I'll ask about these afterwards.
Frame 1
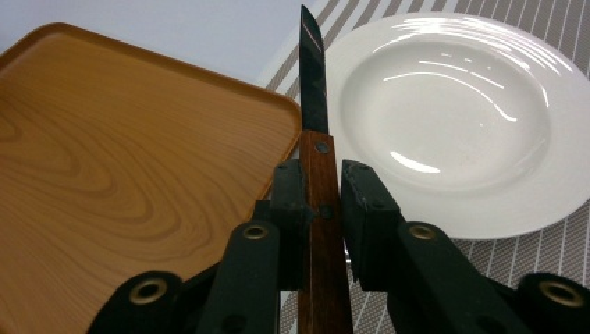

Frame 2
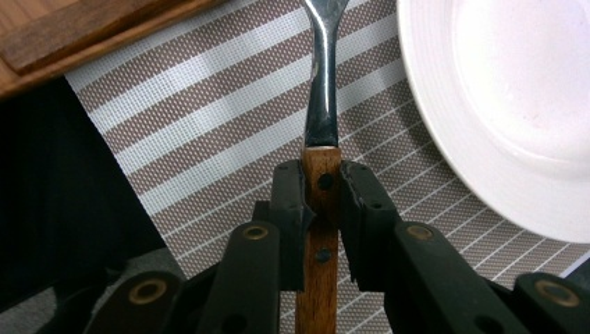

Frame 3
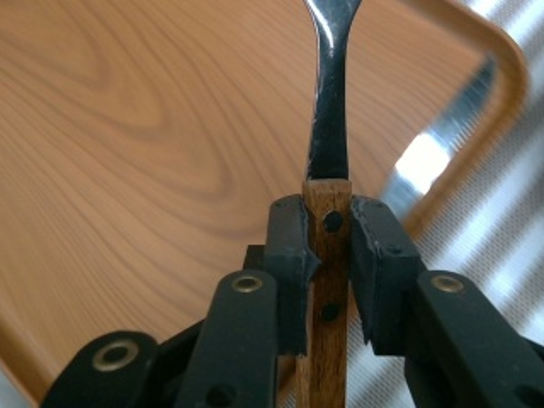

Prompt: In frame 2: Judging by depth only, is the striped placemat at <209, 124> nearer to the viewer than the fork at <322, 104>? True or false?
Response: false

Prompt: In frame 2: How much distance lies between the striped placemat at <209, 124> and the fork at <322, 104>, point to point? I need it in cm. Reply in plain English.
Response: ~7.5 cm

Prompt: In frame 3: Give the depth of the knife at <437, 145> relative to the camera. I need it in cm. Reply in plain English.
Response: Maybe 17.0 cm.

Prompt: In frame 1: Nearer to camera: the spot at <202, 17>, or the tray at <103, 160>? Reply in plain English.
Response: Going with the tray at <103, 160>.

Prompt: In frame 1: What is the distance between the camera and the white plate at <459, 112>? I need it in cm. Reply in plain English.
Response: Its depth is about 25.2 cm.

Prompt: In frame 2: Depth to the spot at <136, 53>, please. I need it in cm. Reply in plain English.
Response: Its depth is about 13.5 cm.

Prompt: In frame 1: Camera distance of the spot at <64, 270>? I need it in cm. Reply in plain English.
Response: Approximately 22.9 cm.

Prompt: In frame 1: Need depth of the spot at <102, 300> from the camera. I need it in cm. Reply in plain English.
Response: Approximately 21.5 cm.

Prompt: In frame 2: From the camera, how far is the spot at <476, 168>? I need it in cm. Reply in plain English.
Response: Maybe 13.4 cm.

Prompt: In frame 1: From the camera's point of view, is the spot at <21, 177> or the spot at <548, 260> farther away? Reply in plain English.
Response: The spot at <21, 177> is the more distant one.

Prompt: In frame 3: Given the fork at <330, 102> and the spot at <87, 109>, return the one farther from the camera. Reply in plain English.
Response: The spot at <87, 109> is further.

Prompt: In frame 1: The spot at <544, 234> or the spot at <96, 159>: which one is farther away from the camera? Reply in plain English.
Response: The spot at <96, 159> is deeper.

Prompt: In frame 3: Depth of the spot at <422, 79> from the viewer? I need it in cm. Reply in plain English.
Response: 18.0 cm or so.

